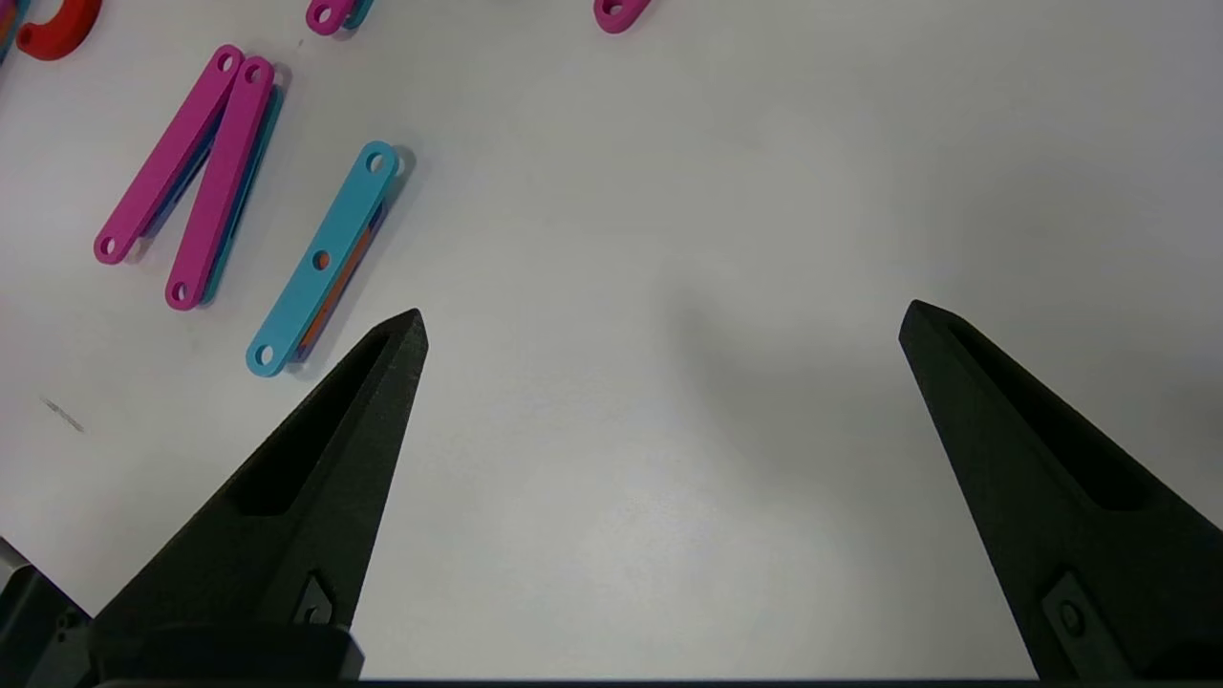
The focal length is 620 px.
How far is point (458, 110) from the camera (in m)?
0.280
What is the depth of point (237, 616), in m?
0.062
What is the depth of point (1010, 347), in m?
0.210
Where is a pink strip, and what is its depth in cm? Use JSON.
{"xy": [159, 173], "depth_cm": 31.0}
